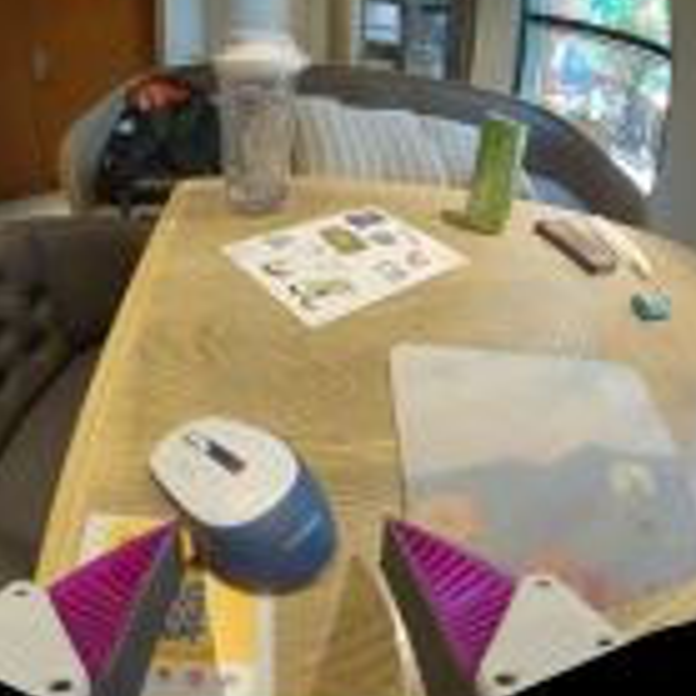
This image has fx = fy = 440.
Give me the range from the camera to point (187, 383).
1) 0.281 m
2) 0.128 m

1)

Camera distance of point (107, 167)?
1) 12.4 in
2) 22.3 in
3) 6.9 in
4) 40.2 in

4)

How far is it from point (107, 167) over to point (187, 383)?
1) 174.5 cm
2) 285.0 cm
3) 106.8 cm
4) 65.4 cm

3)

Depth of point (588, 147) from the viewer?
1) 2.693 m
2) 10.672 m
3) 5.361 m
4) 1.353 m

4)

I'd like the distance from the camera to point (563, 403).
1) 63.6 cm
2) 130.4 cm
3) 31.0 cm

3)

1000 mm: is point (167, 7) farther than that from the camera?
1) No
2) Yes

2)

